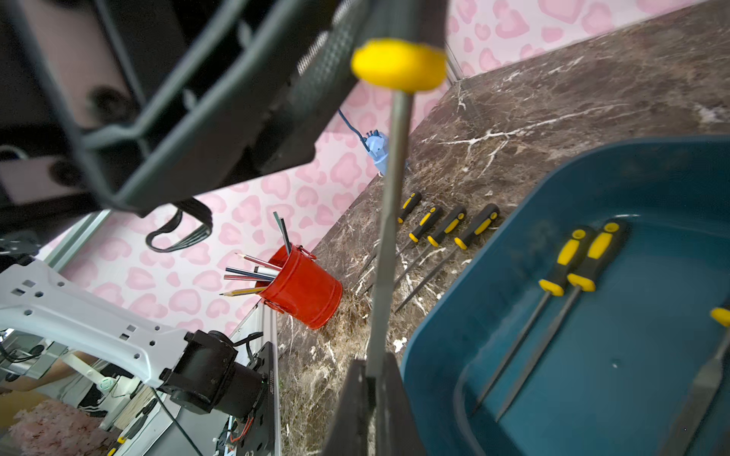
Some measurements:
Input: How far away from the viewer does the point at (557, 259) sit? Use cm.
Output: 22.3 centimeters
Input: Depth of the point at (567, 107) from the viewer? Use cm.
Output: 33.8 centimeters
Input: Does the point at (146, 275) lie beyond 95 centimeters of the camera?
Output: no
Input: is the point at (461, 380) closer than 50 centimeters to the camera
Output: yes
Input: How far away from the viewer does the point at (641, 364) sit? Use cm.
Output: 15.8 centimeters
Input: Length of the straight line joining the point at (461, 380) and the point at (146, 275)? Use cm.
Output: 72.1 centimeters
